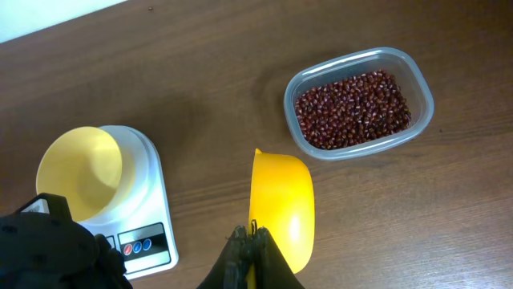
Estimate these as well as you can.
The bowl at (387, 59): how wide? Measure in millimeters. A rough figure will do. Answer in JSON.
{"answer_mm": 163}
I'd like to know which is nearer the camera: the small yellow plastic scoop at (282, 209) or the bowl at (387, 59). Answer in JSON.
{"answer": "small yellow plastic scoop"}
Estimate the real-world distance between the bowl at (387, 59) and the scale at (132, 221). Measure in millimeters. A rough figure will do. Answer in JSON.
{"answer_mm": 395}
